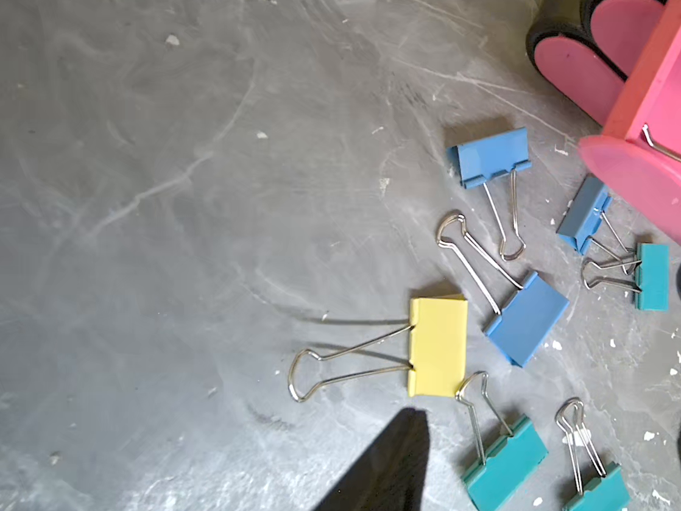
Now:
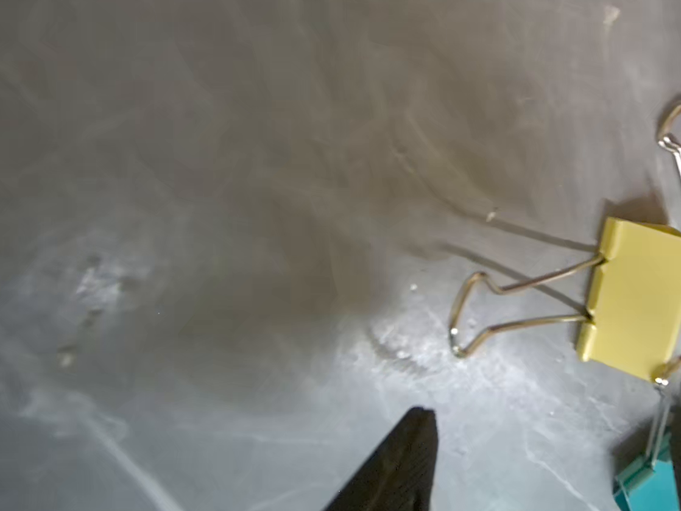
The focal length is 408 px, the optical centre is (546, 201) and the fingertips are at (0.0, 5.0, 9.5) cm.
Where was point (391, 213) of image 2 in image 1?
[255, 330]
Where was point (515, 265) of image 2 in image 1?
[347, 343]
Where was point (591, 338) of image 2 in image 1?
[412, 379]
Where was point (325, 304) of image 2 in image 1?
[216, 395]
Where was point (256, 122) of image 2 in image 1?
[163, 298]
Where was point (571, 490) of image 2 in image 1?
[430, 499]
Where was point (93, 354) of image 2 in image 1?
[70, 453]
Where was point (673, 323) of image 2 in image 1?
[460, 354]
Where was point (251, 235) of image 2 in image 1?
[164, 362]
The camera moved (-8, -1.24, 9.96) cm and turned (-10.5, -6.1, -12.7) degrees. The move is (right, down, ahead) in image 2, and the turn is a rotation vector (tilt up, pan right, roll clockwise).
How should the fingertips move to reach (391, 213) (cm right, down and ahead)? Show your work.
Same point in image 1: (255, 330)
Lens distortion: small
Corrected for the turn = (255, 330) rotated by (10.5, 6.1, 12.7) degrees = (311, 191)
Disparity in x = 311 - 391 = -80 px
Pixels from centre = 311 - 546 = -235 px
Depth = (focal length * move right - pixels from centre * move ahead) / disparity = (408 * (-8) - (-235) * 9.96) / (-80) = (-3264 - (-2340.6)) / (-80) = -923.4 / (-80) = 11.5 cm
Right of the camera = (x - centre x) * depth / focal length = (391 - 546) * 11.5 / 408 = -4.4 cm
Down from the camera = (y - centre y) * depth / focal length = (213 - 201) * 11.5 / 408 = 0.3 cm
Offset = (right, down, depth) - fingertips = (-4.4, 0.3, 11.5) - (0.0, 5.0, 9.5) = (-4.4, -4.7, 2.0) cm
Between the fingers? no
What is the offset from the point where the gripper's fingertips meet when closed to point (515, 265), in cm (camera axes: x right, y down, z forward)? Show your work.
Same point in image 1: (347, 343)
Lens distortion: small
Corrected for the turn = (347, 343) rotated by (10.5, 6.1, 12.7) degrees = (388, 221)
Disparity in x = 388 - 515 = -127 px
Pixels from centre = 388 - 546 = -158 px
Depth = (focal length * move right - pixels from centre * move ahead) / disparity = (408 * (-8) - (-158) * 9.96) / (-127) = (-3264 - (-1573.68)) / (-127) = -1690.32 / (-127) = 13.3 cm
Right of the camera ≈ -1.0 cm
Down from the camera ≈ 1.9 cm
Offset = (right, down, depth) - fingertips = (-1.0, 1.9, 13.3) - (0.0, 5.0, 9.5) = (-1.0, -3.1, 3.8) cm
Between the fingers? no
